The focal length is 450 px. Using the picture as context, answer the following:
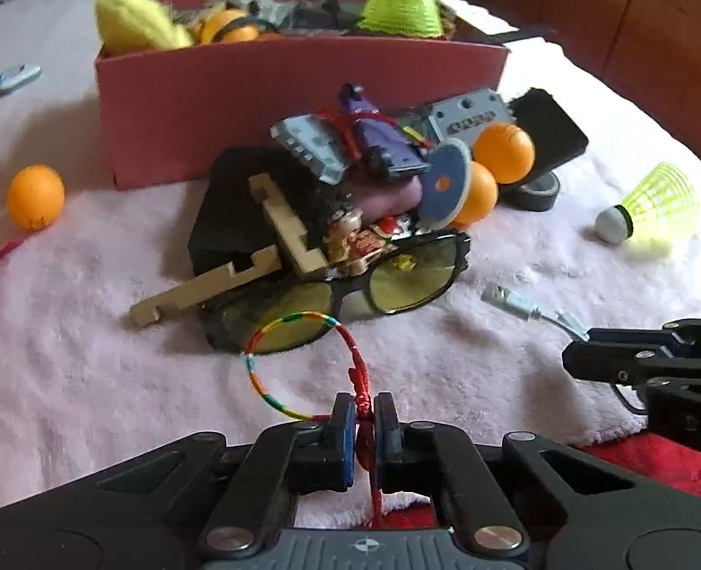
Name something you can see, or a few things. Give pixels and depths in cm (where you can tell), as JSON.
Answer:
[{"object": "sunglasses", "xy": [414, 275], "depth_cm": 22.6}, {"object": "bracelet", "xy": [296, 358]}, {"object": "box", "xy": [296, 92], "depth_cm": 26.0}]

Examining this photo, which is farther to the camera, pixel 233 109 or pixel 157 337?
pixel 233 109

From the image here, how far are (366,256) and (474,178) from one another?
0.314 ft

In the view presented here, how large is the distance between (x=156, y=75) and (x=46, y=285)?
132 millimetres

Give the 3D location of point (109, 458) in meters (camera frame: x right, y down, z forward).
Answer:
(-0.099, 0.070, 0.158)

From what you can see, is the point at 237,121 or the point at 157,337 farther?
the point at 237,121

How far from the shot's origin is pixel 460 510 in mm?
65

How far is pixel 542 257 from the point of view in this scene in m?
0.265

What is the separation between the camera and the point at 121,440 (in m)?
0.165

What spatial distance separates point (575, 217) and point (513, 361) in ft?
0.500

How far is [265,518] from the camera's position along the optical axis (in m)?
0.063

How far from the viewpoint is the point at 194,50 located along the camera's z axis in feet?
0.721

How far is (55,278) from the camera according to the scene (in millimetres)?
216

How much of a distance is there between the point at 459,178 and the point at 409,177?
1.20 inches

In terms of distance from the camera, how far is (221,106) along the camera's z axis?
9.89 inches

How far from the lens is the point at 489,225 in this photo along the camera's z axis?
282 millimetres

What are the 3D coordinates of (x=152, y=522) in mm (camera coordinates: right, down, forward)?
(-31, 37, 59)

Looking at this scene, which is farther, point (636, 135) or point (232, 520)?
point (636, 135)
